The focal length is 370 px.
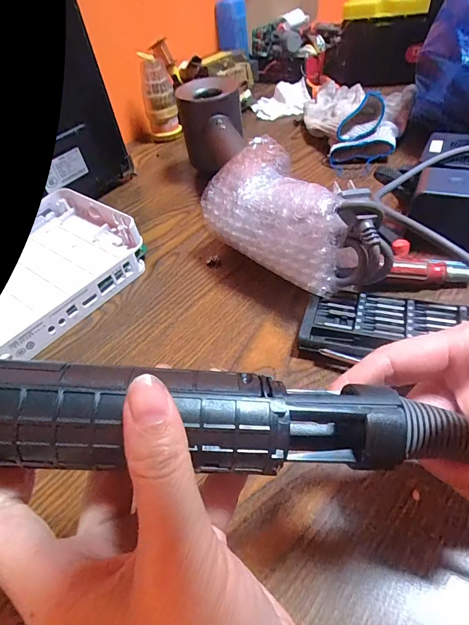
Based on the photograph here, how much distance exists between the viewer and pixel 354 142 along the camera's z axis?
47.0cm

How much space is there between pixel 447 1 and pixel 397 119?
5.05 inches

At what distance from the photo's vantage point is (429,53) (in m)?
0.424

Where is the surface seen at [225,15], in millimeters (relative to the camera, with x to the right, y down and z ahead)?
(-16, -508, 640)

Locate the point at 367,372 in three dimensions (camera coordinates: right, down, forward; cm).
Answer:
(5.7, 2.5, 15.9)

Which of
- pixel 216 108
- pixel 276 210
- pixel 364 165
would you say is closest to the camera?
pixel 276 210

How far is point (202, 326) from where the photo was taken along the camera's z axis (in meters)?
0.312

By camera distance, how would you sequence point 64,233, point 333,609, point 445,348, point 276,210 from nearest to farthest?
point 445,348 < point 333,609 < point 276,210 < point 64,233

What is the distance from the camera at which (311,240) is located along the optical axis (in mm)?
269

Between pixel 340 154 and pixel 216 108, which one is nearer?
pixel 216 108

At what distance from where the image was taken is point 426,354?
154mm

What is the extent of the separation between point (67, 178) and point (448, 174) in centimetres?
39.9

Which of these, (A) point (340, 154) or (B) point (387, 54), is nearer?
(A) point (340, 154)

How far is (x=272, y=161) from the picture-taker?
12.99 inches

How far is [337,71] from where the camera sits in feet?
2.479

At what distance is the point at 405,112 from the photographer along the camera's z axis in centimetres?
51.6

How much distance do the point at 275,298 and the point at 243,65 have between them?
485mm

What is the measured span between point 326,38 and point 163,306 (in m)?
0.699

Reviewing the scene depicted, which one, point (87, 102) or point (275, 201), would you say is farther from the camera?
point (87, 102)

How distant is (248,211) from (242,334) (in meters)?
0.098

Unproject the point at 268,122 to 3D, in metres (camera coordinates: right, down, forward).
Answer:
(0.055, -0.308, 0.605)

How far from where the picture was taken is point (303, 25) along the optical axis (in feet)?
2.348

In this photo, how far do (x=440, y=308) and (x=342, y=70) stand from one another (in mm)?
669
